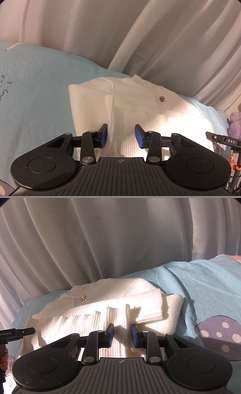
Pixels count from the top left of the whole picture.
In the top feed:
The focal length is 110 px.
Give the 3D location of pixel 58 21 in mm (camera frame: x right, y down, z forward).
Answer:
(-193, -239, 241)

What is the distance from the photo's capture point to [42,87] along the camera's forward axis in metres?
0.179

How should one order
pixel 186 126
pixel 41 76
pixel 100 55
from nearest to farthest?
pixel 41 76 → pixel 186 126 → pixel 100 55

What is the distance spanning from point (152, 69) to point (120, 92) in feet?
0.821

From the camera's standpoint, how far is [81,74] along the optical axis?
0.249m

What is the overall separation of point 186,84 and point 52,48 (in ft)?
1.930

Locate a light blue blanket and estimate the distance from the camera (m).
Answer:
[37,90], 0.169 m

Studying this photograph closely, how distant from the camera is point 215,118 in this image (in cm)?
38.9

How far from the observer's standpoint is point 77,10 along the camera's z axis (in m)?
0.218

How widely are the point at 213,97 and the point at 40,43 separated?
90.9 cm

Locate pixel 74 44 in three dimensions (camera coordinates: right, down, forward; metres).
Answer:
(-0.147, -0.173, 0.299)

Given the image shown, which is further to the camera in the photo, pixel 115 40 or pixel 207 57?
pixel 207 57

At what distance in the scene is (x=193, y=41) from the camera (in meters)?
0.311

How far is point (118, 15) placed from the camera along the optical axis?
0.257m

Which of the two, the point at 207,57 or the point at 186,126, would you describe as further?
the point at 207,57

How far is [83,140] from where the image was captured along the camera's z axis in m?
0.083

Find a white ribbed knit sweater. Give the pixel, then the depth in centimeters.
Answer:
(135,105), 21.7 centimeters

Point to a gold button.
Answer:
(161, 99)

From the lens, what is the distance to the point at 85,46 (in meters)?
0.314

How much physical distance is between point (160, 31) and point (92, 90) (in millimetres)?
293
